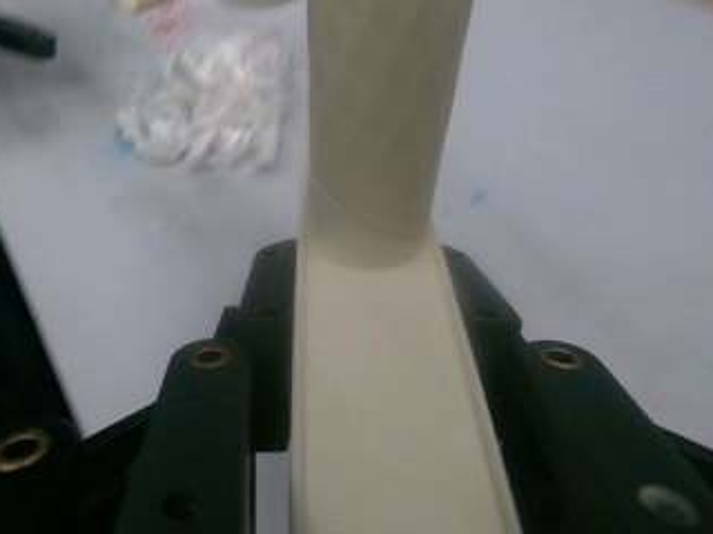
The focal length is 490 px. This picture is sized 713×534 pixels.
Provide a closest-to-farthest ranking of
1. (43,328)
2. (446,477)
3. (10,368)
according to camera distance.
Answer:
(446,477) → (43,328) → (10,368)

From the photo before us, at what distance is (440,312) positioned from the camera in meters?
0.085

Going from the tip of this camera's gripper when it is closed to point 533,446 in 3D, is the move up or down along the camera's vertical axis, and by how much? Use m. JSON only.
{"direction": "down", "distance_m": 0.018}

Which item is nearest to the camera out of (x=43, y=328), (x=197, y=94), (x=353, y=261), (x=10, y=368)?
(x=353, y=261)

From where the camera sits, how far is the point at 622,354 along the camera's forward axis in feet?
0.728

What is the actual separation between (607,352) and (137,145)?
28.6 centimetres

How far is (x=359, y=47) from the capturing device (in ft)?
0.236

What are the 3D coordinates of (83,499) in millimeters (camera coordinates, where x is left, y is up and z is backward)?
(34, -29, -58)

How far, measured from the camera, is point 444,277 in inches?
3.60

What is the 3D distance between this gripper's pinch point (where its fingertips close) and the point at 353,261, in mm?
22

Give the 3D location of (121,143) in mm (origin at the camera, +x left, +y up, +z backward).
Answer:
(151, 80, -300)

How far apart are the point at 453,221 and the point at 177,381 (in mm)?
217

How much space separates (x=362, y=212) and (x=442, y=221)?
17.9 centimetres

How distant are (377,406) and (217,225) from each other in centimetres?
21.1

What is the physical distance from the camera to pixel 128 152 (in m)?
0.296

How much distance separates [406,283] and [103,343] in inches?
7.38

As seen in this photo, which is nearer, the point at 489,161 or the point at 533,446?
the point at 533,446

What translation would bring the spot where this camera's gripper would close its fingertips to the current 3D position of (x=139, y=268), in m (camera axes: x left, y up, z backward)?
(0.114, 0.006, -0.133)

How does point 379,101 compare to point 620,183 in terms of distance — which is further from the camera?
point 620,183

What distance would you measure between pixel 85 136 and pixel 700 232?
0.363 metres

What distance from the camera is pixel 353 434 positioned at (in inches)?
2.65

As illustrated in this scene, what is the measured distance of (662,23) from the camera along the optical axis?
0.370 m

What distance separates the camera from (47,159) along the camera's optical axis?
0.293 m

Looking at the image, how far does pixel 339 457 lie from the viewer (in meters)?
0.065

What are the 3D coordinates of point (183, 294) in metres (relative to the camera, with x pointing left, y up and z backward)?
(0.087, -0.014, -0.236)

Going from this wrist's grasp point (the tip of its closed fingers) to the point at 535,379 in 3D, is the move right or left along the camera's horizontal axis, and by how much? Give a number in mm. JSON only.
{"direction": "right", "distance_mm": 25}

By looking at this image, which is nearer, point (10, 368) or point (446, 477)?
point (446, 477)
